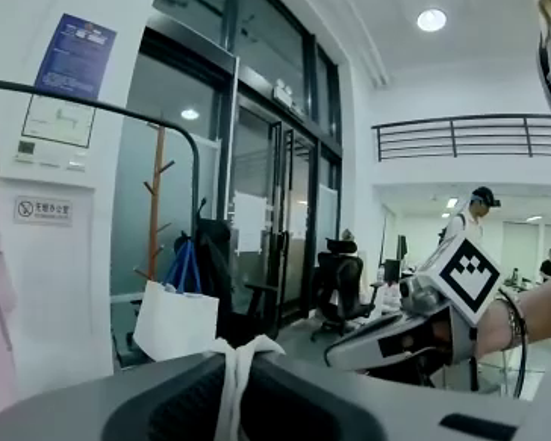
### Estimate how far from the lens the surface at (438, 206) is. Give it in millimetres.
4787 millimetres.

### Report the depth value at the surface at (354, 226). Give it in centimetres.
383.4 centimetres.

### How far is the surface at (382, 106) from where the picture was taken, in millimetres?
4775 millimetres.

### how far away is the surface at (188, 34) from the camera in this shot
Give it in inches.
56.4 inches.

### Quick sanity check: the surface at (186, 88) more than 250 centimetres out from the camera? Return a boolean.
False

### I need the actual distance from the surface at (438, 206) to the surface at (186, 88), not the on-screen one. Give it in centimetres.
541.9 centimetres.

